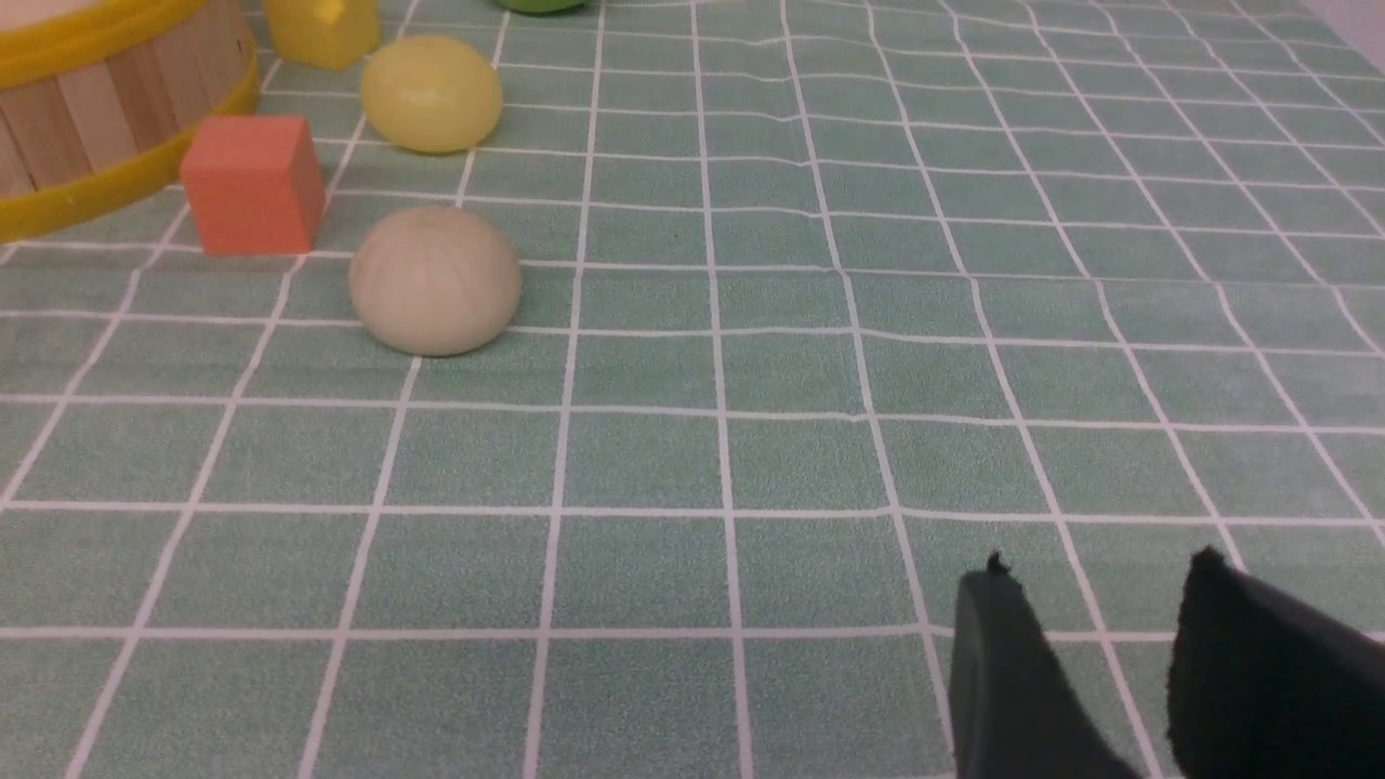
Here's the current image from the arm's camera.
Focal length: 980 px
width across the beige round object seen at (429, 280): 0.053 m
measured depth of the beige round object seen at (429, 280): 0.298 m
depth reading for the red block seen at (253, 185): 0.333 m
